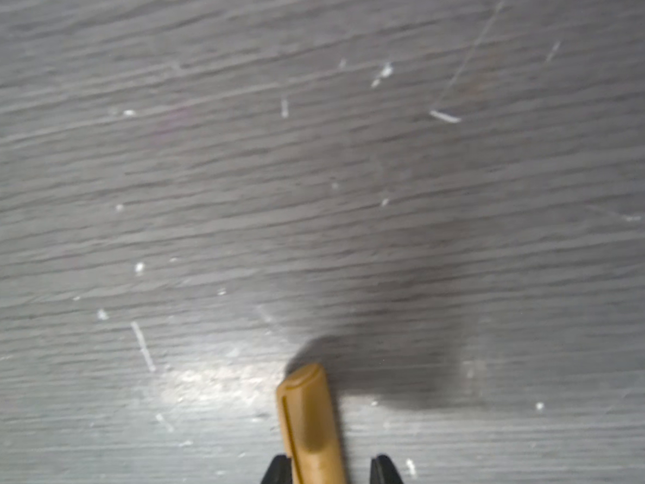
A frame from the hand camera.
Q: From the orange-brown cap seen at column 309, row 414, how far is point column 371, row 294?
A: 3.7 cm
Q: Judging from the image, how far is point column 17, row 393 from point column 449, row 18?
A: 17.5 cm
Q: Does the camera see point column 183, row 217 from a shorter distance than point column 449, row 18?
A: Nope
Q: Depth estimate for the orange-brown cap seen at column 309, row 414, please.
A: 10.2 cm
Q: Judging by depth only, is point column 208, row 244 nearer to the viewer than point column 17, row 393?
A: Yep
